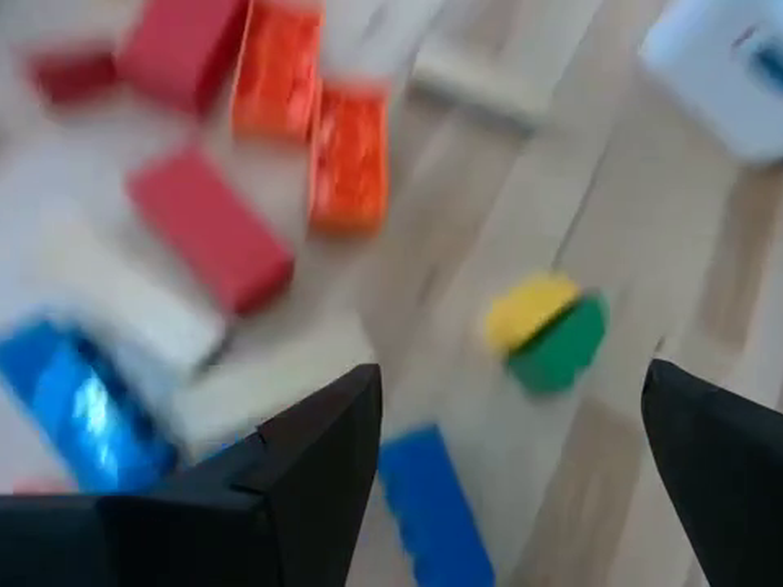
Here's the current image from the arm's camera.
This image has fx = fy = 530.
To point right at the blue brick at pixel (431, 499), I need to shift 2.2 cm to the left and 8.4 cm down.
Looking down the gripper's axis, the fingertips are behind the blue brick at pixel (431, 499) by 6.5 cm.
